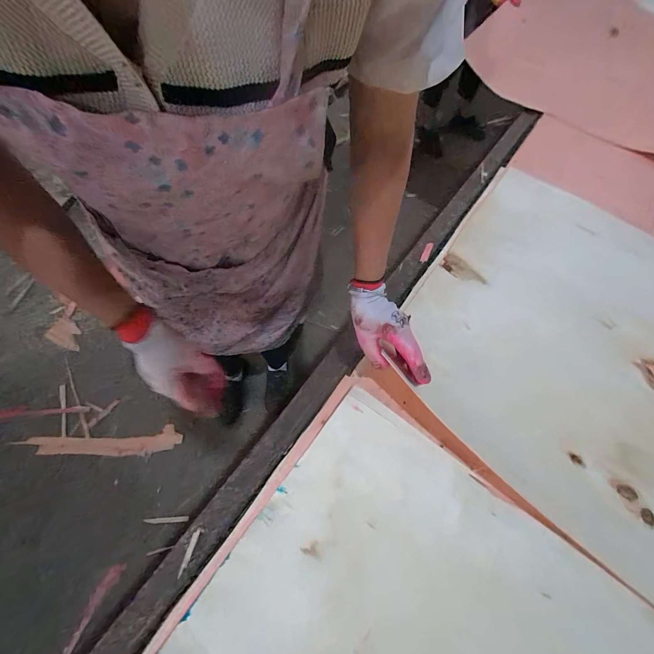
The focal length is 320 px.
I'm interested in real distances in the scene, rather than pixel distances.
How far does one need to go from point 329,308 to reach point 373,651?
121.9cm

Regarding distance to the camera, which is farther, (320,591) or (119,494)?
(119,494)

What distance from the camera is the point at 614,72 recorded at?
1523 mm

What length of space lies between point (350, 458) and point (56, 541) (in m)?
1.18

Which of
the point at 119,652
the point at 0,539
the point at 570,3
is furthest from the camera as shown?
the point at 570,3

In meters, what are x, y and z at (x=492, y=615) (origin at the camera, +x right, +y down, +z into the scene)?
(0.239, 0.415, 0.458)

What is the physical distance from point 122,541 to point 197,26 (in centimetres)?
138.2

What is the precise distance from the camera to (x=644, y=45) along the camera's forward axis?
4.886 feet

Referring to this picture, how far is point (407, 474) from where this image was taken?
21.17 inches

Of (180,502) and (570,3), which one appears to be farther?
(570,3)

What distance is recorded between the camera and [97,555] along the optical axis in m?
1.03

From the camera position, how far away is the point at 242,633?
0.44 metres

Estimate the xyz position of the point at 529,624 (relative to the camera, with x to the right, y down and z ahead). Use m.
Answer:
(0.293, 0.430, 0.460)

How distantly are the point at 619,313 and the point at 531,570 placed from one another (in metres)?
0.63

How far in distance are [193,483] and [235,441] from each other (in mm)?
202

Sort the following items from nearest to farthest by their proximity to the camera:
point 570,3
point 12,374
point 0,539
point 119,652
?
point 119,652
point 0,539
point 12,374
point 570,3

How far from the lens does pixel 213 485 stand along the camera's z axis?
3.883 ft

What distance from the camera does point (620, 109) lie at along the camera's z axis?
1.45 m

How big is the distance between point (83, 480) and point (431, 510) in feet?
4.18

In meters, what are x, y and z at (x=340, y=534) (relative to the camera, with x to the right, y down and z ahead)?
(0.021, 0.327, 0.500)

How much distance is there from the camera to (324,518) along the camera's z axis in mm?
511

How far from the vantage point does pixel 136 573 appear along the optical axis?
980 mm

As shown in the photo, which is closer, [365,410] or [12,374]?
[365,410]
